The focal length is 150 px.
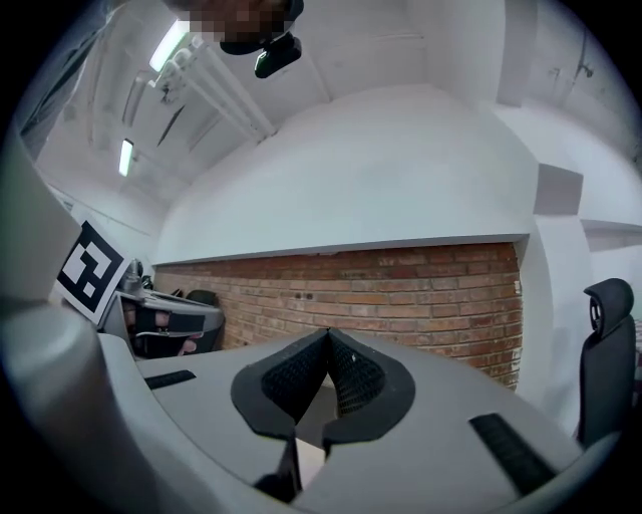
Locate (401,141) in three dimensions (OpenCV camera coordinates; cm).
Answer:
(40.9, -64.3, 67.2)

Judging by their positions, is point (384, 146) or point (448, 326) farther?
point (384, 146)

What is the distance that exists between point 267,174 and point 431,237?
118.2cm

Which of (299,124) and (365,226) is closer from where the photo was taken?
(365,226)

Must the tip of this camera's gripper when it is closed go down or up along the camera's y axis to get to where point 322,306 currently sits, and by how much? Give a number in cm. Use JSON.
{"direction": "down", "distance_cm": 20.0}

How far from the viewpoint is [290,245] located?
2.455 ft

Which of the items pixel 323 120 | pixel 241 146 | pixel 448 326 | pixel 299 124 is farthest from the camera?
pixel 241 146

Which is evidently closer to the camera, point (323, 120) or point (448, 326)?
point (448, 326)

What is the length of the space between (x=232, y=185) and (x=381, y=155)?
138.6 centimetres

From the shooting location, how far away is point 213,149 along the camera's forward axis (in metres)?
1.659

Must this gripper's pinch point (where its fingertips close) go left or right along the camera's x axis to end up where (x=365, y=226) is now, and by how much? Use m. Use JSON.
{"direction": "right", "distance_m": 0.164}

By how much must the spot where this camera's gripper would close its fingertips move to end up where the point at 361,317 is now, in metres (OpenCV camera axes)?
(0.159, 0.227, 0.545)

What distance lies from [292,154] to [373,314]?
120.8 centimetres

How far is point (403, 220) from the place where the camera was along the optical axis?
0.562 meters

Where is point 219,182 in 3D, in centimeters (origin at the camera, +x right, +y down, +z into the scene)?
(-131.5, -89.5, 148.2)

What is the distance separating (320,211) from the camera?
0.734 meters

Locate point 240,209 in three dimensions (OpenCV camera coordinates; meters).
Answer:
(-0.690, -0.369, 1.059)

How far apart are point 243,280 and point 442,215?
1233 millimetres

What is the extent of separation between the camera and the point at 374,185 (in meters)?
0.657

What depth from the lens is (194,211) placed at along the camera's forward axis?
1.606 meters

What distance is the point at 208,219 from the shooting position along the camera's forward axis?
50.84 inches

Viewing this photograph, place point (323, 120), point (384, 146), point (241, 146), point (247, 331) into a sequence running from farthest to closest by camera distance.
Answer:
point (241, 146)
point (323, 120)
point (247, 331)
point (384, 146)

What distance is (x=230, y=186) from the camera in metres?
1.294

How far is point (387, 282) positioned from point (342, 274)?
220 millimetres

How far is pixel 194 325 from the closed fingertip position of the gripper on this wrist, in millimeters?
139

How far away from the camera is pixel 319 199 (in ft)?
2.499

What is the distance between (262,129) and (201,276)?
1677mm
